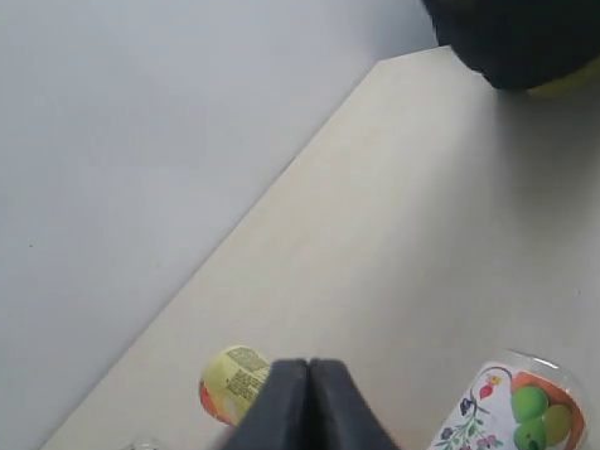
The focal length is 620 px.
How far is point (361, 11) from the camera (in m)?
0.99
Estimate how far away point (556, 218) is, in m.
0.54
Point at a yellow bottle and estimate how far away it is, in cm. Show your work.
Location: (233, 381)
Opposite edges: (211, 417), (249, 348)
Size in the image = sqrt((249 - 211)^2 + (417 - 348)^2) = 79 px
Real size: about 6.3 cm
Depth = focal length * real size / size in the image = 620 * 6.3 / 79 = 49.4 cm
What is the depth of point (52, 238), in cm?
65.9
